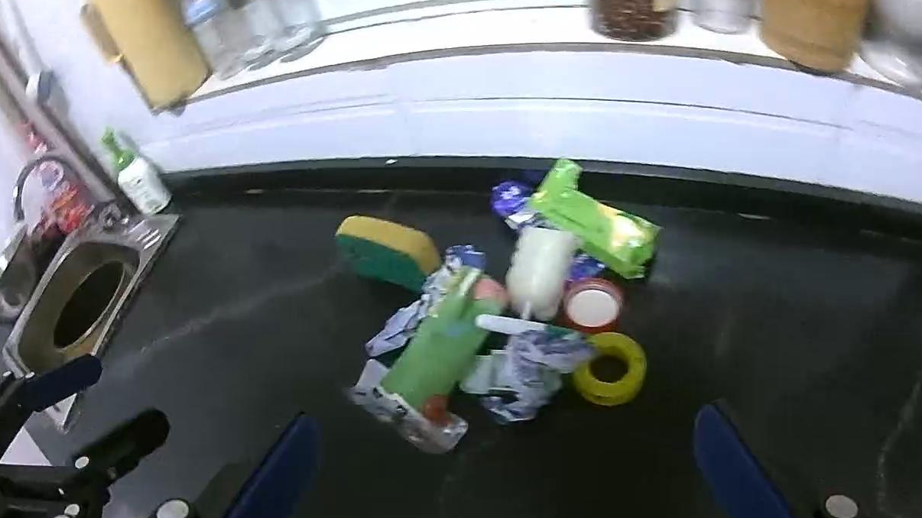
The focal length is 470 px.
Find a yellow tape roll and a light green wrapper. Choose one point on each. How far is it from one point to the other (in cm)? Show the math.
Yellow tape roll: pixel (610, 370), depth ≈ 36.9 cm
Light green wrapper: pixel (595, 225), depth ≈ 41.2 cm
Offset across the image ≈ 12.2 cm
Depth offset = 41.2 - 36.9 = 4.3 cm
Distance = sqrt(offset across the image^2 + depth offset^2) = sqrt(12.2^2 + 4.3^2) = 12.9 cm
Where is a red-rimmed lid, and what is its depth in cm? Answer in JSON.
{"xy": [590, 305], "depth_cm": 39.8}
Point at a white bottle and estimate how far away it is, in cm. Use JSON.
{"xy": [541, 267], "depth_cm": 40.0}
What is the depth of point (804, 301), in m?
0.373
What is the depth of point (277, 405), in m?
0.397
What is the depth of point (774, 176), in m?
0.411
